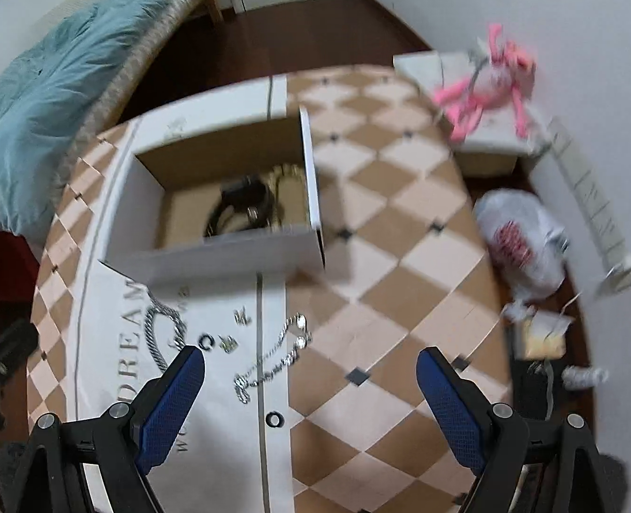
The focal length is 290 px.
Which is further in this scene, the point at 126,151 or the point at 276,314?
the point at 126,151

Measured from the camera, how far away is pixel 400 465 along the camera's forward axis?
0.17 m

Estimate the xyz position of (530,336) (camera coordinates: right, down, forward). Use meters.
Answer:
(0.486, 0.173, 0.505)

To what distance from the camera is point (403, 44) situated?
3.822 feet

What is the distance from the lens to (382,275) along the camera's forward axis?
235 mm

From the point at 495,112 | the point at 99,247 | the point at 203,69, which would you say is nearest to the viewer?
the point at 99,247

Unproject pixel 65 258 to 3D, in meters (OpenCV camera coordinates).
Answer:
(-0.337, -0.002, 0.285)

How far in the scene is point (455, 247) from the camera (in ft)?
0.78

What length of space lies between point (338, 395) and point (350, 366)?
0.080 ft

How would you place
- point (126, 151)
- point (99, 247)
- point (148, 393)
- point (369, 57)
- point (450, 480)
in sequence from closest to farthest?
point (148, 393) → point (450, 480) → point (99, 247) → point (126, 151) → point (369, 57)

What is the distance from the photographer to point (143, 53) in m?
0.62

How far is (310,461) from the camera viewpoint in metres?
0.18

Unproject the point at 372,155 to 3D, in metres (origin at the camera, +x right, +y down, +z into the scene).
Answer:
(0.059, -0.105, 0.286)

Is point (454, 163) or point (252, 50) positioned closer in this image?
point (454, 163)

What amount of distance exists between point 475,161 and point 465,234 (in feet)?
1.79

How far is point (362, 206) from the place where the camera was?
0.26 m

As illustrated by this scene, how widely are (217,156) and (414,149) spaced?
0.667ft

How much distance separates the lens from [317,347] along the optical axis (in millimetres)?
218

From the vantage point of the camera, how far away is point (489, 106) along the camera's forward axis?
633 millimetres

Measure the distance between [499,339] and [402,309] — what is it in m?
0.09

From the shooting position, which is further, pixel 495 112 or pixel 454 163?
pixel 495 112

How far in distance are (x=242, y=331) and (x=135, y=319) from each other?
0.387ft

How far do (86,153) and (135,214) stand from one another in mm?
301
